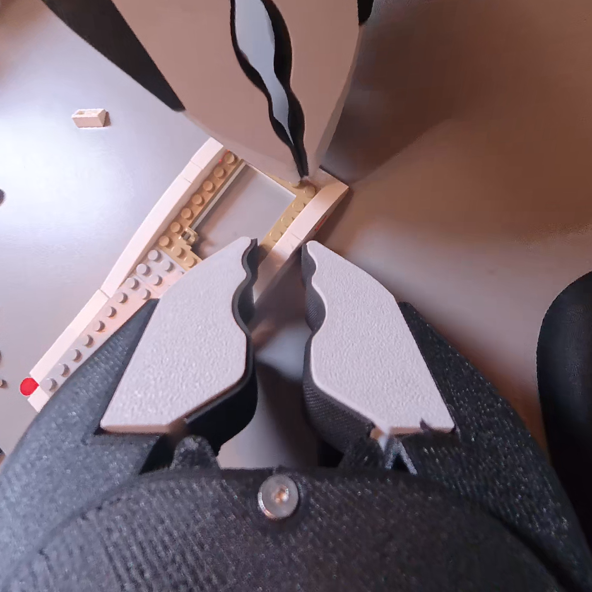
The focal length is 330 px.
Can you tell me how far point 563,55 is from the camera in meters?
0.141

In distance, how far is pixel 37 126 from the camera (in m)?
0.170

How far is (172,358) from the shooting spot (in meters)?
0.077

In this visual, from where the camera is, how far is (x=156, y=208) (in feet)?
0.485

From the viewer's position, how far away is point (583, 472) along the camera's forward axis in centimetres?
11.8

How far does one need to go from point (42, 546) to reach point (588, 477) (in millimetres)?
147

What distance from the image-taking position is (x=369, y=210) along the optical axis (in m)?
0.145

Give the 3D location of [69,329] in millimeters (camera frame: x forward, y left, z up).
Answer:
(152, 106, -14)

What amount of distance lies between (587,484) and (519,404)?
27 mm

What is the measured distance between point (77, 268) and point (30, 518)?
5.36 inches

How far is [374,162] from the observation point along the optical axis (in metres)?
0.147

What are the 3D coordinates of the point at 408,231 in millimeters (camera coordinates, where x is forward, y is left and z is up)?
(143, -48, 30)

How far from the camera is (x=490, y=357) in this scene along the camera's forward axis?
13.5cm

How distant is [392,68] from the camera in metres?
0.150

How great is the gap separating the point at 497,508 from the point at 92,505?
6.2 cm

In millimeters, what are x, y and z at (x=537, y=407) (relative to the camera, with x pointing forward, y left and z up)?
(132, -88, -39)

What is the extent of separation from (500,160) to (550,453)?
0.373 ft
